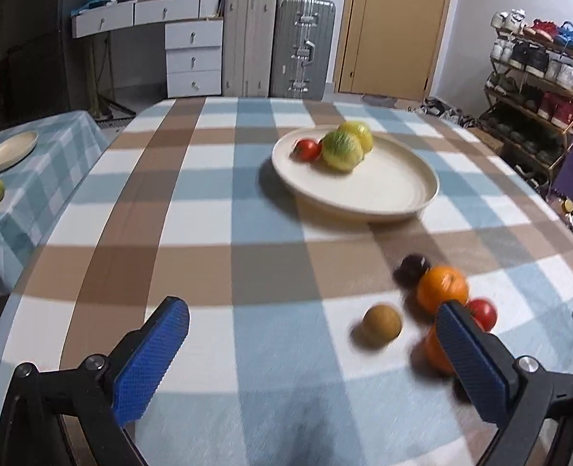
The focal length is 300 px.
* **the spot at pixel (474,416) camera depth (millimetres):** 141
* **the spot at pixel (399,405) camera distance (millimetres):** 154
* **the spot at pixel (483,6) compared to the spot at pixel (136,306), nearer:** spot at pixel (136,306)
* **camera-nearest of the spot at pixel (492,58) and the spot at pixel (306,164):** spot at pixel (306,164)
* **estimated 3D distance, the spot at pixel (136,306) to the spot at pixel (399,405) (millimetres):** 193
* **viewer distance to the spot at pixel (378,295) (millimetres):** 221
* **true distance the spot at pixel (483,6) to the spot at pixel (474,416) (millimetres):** 2627
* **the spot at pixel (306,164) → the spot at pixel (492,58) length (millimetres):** 1754
